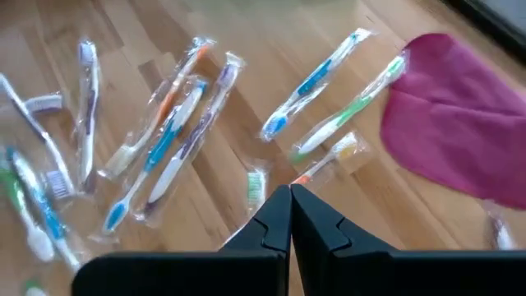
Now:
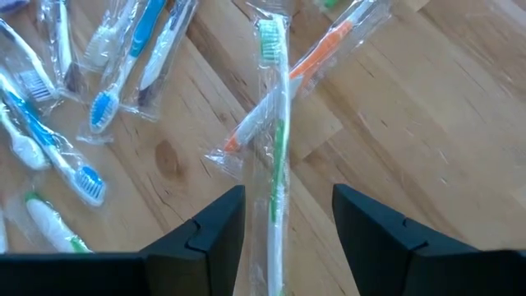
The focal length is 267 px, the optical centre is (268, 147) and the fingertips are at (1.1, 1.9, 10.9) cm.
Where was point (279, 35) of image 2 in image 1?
[260, 185]
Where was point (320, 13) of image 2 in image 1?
[289, 165]
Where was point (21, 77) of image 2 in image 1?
[47, 177]
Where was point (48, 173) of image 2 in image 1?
[56, 266]
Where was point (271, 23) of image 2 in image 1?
[256, 176]
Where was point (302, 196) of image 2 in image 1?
out of view
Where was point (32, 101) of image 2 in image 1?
[53, 199]
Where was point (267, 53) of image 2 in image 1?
[252, 195]
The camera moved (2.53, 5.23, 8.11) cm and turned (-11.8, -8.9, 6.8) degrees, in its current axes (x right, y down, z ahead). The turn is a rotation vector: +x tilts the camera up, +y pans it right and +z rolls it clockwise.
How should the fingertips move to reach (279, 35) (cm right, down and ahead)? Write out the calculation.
Same point in image 1: (260, 185)
Lens distortion: small
Without the rotation = (260, 185) rotated by (11.8, 8.9, -6.8) degrees = (303, 128)
Shift in y = 128 - 35 = 93 px
Pixels from centre = 128 - 147 = -19 px
Depth = (focal length * move down - pixels from centre * move ahead) / shift = (267 * 5.23 - (-19) * 8.11) / 93 = (1396.41 - (-154.09)) / 93 = 1550.5 / 93 = 16.7 cm
Right of the camera = (x - centre x) * depth / focal length = (279 - 268) * 16.7 / 267 = 0.7 cm
Down from the camera = (y - centre y) * depth / focal length = (35 - 147) * 16.7 / 267 = -7.0 cm
From the fingertips = (right, down, depth) - fingertips = (0.7, -7.0, 16.7) - (1.1, 1.9, 10.9) = (-0.4, -8.9, 5.8) cm
Would closing now pinch that exact spot? no
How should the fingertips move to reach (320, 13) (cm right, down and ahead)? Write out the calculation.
Same point in image 1: (289, 165)
Lens distortion: small
Without the rotation = (289, 165) rotated by (11.8, 8.9, -6.8) degrees = (331, 104)
Shift in y = 104 - 13 = 91 px
Pixels from centre = 104 - 147 = -43 px
Depth = (focal length * move down - pixels from centre * move ahead) / shift = (267 * 5.23 - (-43) * 8.11) / 91 = (1396.41 - (-348.73)) / 91 = 1745.14 / 91 = 19.2 cm
Right of the camera = (x - centre x) * depth / focal length = (320 - 268) * 19.2 / 267 = 3.7 cm
Down from the camera = (y - centre y) * depth / focal length = (13 - 147) * 19.2 / 267 = -9.6 cm
From the fingertips = (right, down, depth) - fingertips = (3.7, -9.6, 19.2) - (1.1, 1.9, 10.9) = (2.6, -11.5, 8.3) cm
Would closing now pinch that exact spot? no
